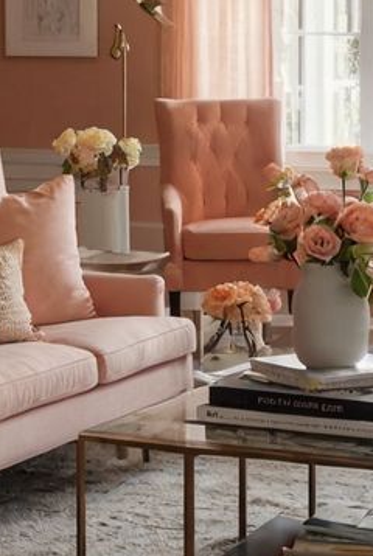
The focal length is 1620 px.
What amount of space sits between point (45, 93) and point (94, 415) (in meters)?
3.35

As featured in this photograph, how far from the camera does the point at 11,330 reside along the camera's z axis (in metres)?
4.76

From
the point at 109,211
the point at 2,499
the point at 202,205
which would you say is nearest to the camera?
the point at 2,499

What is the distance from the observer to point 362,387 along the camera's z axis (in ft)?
12.7

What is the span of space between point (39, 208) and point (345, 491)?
1.28 metres

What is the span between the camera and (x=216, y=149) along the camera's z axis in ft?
23.3

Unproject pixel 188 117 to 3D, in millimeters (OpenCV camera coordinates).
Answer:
(11, -702, 7071)

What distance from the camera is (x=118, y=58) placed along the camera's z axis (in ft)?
24.7

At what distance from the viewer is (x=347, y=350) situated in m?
3.98

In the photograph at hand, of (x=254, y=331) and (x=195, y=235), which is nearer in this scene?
(x=254, y=331)

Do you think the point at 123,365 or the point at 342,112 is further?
the point at 342,112

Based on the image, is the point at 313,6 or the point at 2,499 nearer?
the point at 2,499

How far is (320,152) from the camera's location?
750 centimetres

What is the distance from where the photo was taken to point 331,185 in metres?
7.48

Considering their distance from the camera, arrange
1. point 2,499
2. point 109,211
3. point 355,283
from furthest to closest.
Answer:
point 109,211 → point 2,499 → point 355,283

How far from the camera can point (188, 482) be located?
3820mm

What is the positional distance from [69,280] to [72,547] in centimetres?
108

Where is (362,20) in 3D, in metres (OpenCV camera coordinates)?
(0.81, -1.17, 7.40)

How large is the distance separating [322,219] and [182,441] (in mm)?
629

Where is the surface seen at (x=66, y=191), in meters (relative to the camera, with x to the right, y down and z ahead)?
(-0.39, -0.28, 5.24)

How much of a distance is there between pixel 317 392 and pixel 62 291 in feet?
4.82

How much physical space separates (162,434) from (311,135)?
381 centimetres

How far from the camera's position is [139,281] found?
5.27 m
